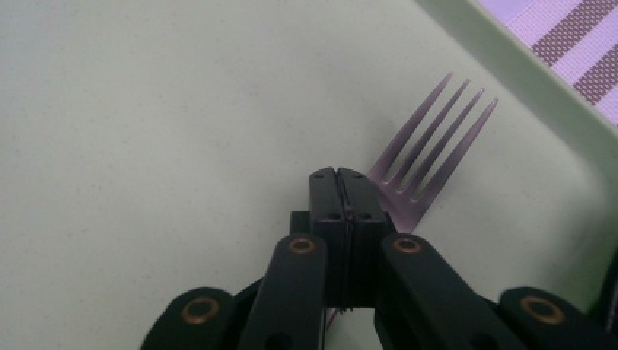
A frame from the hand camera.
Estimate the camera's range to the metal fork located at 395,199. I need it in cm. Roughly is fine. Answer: 10 centimetres.
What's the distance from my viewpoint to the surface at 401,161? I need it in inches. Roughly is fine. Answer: 5 inches.
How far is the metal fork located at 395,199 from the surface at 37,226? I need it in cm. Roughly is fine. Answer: 12 centimetres.
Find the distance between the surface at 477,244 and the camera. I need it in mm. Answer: 113 millimetres.
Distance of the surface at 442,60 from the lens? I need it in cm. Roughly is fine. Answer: 13 centimetres.
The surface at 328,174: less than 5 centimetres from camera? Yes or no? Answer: No.
